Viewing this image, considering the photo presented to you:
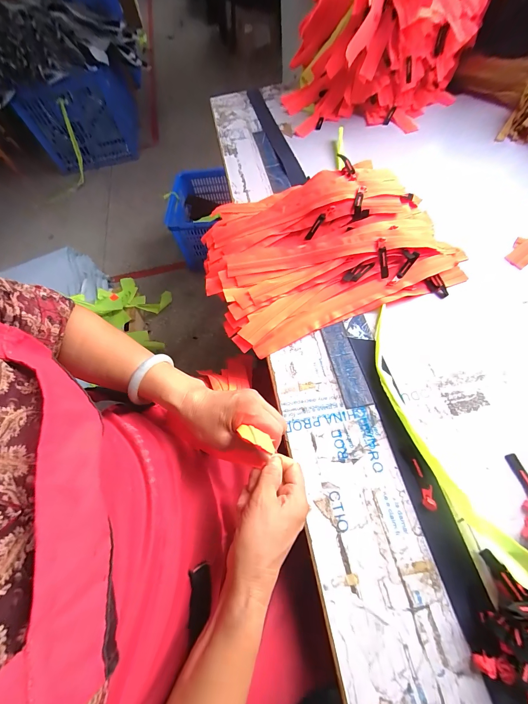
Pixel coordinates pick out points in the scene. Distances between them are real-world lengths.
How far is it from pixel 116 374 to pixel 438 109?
101.5 centimetres

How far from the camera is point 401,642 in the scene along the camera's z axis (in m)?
0.263

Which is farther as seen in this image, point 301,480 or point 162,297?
point 162,297

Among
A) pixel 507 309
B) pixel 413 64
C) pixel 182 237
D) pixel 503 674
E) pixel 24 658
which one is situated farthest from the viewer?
pixel 182 237

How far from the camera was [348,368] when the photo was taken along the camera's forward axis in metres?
0.391

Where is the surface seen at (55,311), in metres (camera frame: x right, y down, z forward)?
(-0.240, -0.046, 0.308)

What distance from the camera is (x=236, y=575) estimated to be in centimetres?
22.9

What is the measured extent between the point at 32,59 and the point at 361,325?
2.177 meters

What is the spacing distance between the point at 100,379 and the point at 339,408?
0.307 m

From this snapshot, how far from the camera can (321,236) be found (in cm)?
44.8

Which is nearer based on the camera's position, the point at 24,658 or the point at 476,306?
the point at 24,658

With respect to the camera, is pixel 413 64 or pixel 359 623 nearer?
pixel 359 623

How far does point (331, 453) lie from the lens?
1.130 ft

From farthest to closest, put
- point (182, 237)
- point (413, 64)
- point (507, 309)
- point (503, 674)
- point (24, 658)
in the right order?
point (182, 237)
point (413, 64)
point (507, 309)
point (503, 674)
point (24, 658)

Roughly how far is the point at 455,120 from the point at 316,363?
861 millimetres

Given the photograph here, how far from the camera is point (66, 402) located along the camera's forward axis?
19.8 cm

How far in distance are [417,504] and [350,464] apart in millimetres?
83

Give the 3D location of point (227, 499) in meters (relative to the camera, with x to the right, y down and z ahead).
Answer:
(-0.051, 0.206, 0.374)

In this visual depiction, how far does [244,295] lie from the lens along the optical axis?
448 millimetres

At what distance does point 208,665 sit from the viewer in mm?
208

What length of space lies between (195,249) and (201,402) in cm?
123.0

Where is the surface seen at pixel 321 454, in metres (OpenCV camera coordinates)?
(0.074, 0.132, 0.345)

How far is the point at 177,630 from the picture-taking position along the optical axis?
0.816ft
